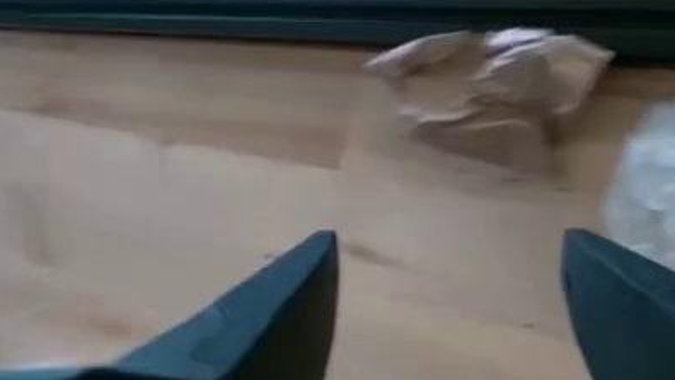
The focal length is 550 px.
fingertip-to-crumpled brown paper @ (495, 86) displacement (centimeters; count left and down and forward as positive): -2.1, -1.3, 9.5
